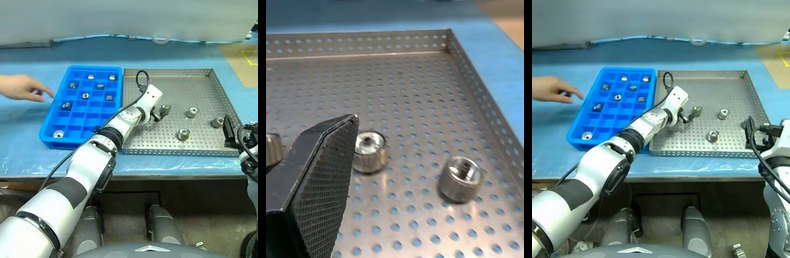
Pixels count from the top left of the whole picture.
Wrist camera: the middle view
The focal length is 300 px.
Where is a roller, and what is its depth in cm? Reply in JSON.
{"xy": [461, 177], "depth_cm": 25.3}
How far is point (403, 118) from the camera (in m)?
0.356
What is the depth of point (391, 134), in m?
0.332
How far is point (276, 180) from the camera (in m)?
0.062
